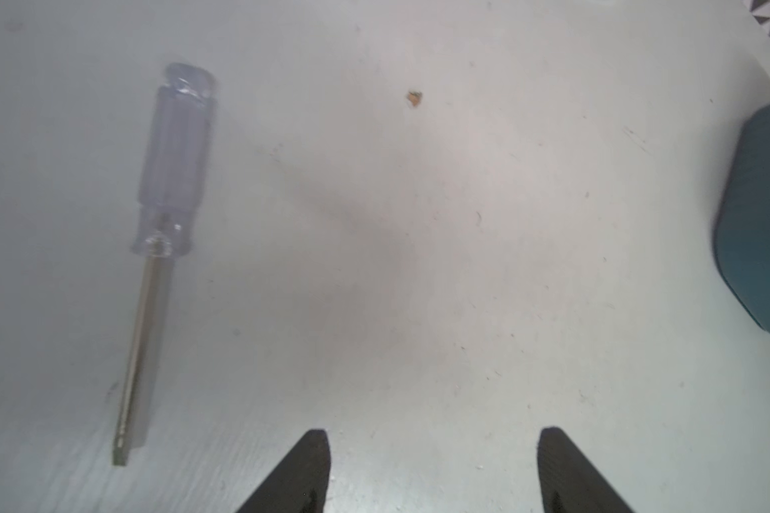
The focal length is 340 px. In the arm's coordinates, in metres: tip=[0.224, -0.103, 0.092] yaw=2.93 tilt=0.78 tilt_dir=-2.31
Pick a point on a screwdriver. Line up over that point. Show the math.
Screwdriver: at (158, 236)
Spot straight below the gripper: (340, 378)
Error right in the picture ~ -0.080 m
Error up in the picture ~ 0.060 m
Picture right, in the arm's axes = (cos(yaw), sin(yaw)) = (cos(2.93), sin(2.93)) = (-0.978, 0.210)
Picture up, in the arm's axes = (-sin(yaw), cos(yaw)) = (-0.210, -0.978)
Move = error right * picture right + error up * picture up = -0.080 * (-0.978, 0.210) + 0.060 * (-0.210, -0.978) = (0.066, -0.075) m
Goal = tip + move = (0.224, -0.103) + (0.066, -0.075) = (0.290, -0.178) m
Length of the move = sqrt(0.066**2 + (-0.075)**2) = 0.100 m
Lined up before moving (within 0.02 m)? 0.100 >= 0.02, so no
